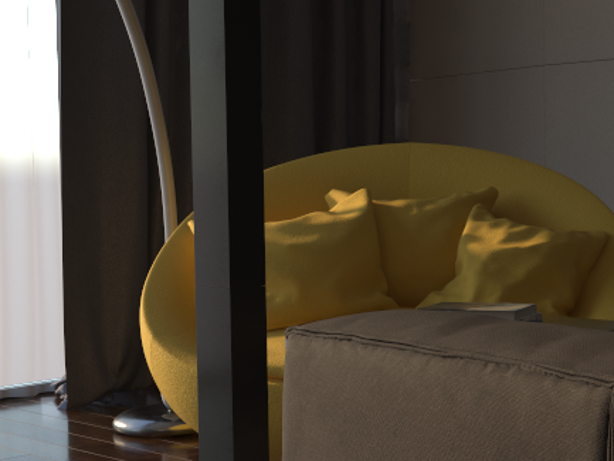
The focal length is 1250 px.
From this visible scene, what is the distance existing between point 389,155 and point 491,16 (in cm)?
175

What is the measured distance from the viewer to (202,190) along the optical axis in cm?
212

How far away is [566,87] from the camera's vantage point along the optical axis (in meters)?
5.47

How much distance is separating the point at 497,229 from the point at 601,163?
1618 mm

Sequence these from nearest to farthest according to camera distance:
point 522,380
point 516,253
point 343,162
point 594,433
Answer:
point 594,433
point 522,380
point 516,253
point 343,162

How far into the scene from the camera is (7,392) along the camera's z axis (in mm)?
5333

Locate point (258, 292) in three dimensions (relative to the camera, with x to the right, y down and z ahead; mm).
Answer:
(-76, 103, 2111)

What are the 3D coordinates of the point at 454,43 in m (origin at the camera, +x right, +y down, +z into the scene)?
(0.72, -0.92, 6.13)

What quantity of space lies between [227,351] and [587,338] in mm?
819

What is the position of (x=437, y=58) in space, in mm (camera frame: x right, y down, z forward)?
(650, -859, 6256)

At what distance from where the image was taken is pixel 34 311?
17.5 ft

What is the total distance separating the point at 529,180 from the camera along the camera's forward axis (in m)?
4.20

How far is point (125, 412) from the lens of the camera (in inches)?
181

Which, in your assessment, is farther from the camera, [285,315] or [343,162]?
[343,162]

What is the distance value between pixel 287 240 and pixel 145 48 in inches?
35.6

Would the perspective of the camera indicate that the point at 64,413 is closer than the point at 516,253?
No

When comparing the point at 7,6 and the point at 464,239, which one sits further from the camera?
the point at 7,6

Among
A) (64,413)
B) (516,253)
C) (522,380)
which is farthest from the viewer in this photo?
(64,413)

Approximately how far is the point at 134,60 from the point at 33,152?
590mm

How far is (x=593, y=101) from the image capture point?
211 inches

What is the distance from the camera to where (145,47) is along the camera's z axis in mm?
4333

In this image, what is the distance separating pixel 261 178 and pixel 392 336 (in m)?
0.57

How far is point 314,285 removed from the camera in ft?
12.4
